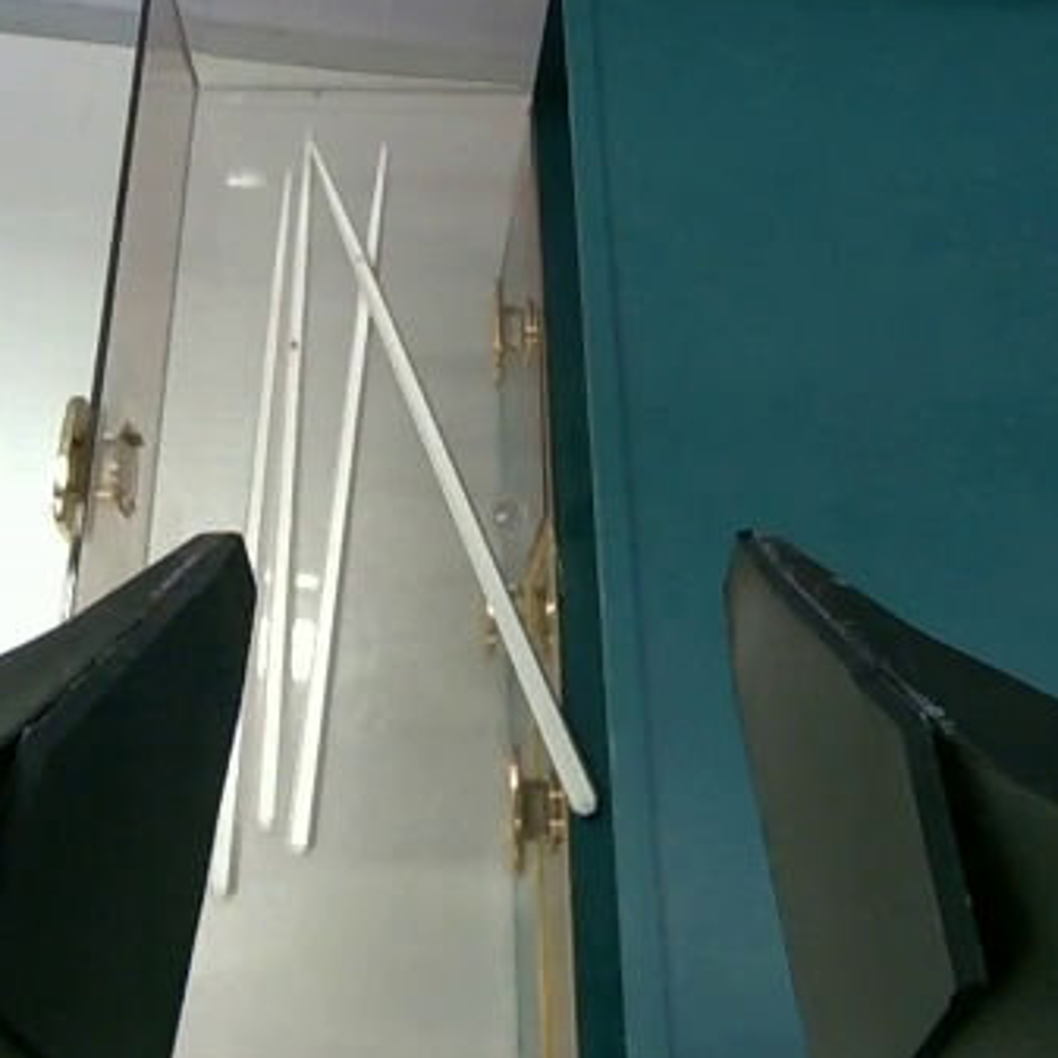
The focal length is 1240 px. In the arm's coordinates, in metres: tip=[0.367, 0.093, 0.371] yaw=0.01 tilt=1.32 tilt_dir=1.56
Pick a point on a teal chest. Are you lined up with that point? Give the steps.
Teal chest: at (965, 456)
Spot straight below the gripper: (405, 862)
Offset right in the image ≈ 0.136 m
Offset up in the image ≈ 0.078 m
Image right, in the arm's axes = (cos(yaw), sin(yaw)) = (cos(0.01), sin(0.01)) = (1.000, 0.010)
Image up, in the arm's axes = (-sin(yaw), cos(yaw)) = (-0.010, 1.000)
Move = offset right · image right + offset up · image up = 0.136 · (1.000, 0.010) + 0.078 · (-0.010, 1.000) = (0.135, 0.079) m
New position = tip + move = (0.367, 0.093) + (0.135, 0.079) = (0.502, 0.172) m
Distance to move = √(0.135² + 0.079²) = 0.156 m
Lined up (within 0.02 m)? 0.156 ≥ 0.02, so no
